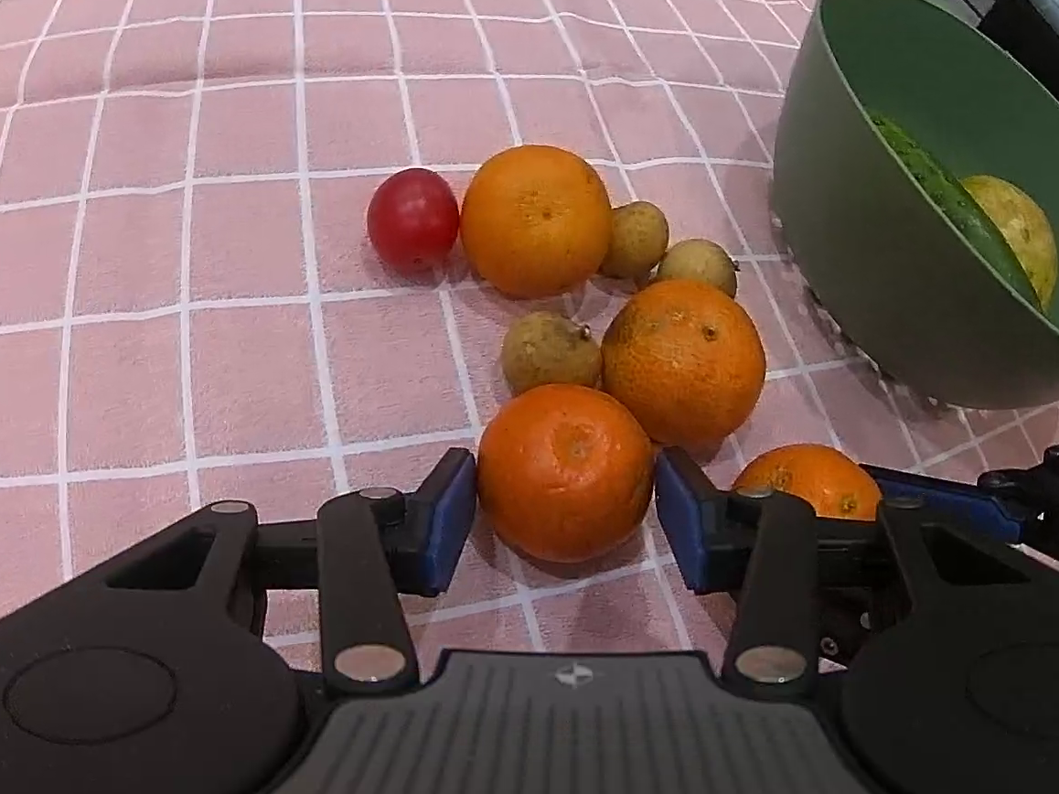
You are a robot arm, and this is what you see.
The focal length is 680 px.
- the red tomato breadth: 27 mm
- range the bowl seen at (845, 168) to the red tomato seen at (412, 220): 130 mm
